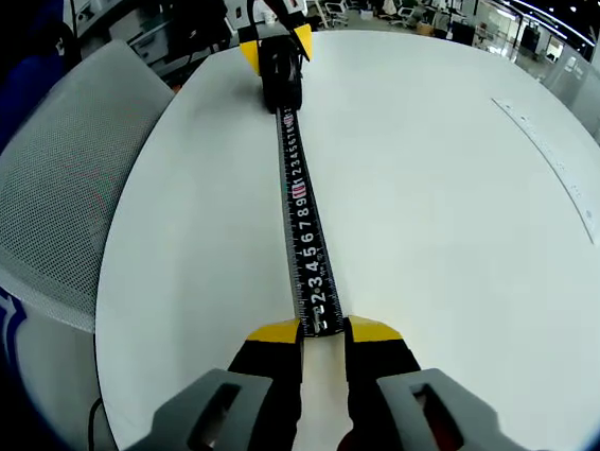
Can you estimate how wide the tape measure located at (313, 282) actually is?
Something like 2.3 centimeters.

